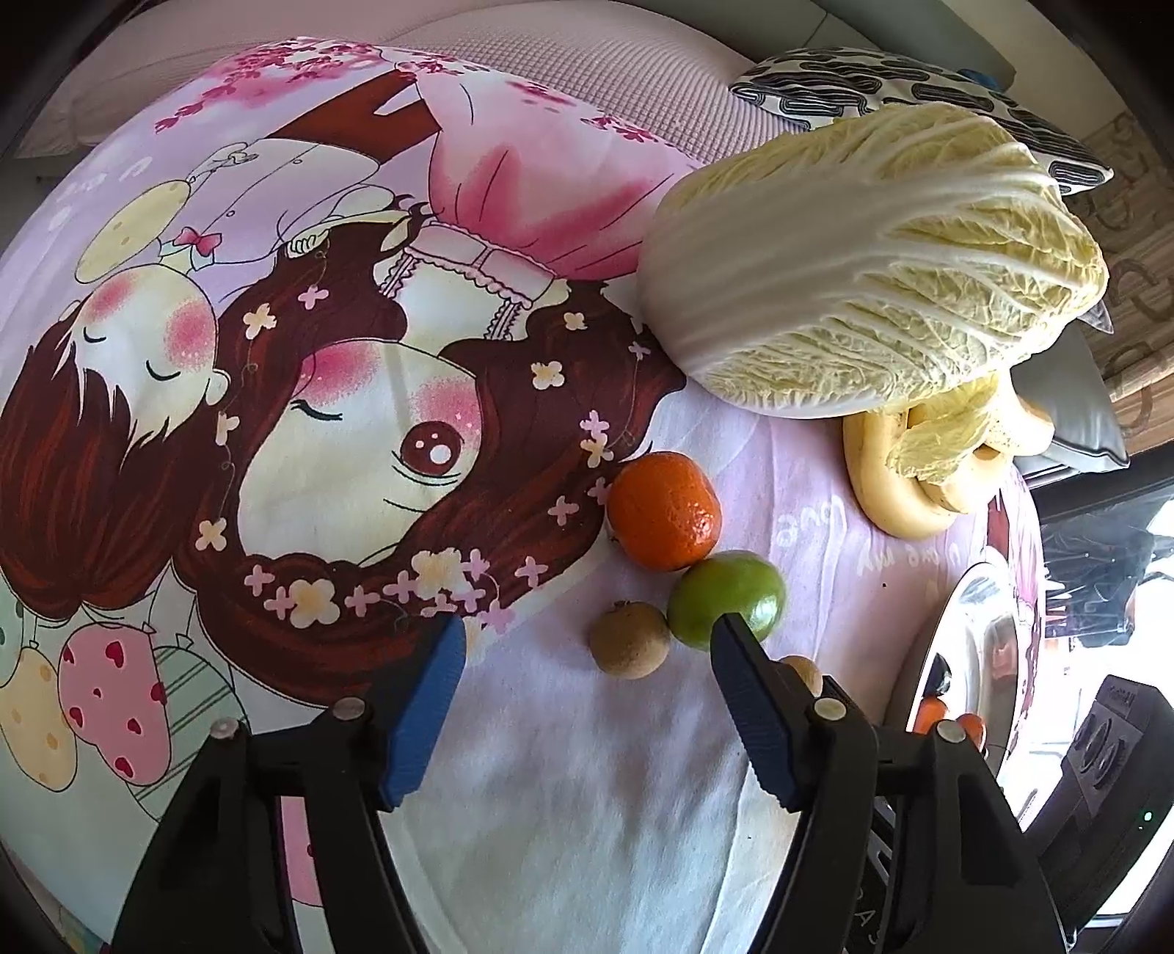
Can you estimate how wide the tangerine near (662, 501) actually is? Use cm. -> ~3.6 cm
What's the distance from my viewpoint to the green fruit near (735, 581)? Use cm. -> ~13.9 cm
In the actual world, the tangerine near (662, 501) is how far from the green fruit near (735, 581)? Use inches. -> ~1.4 in
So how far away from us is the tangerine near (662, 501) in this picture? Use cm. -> ~13.9 cm
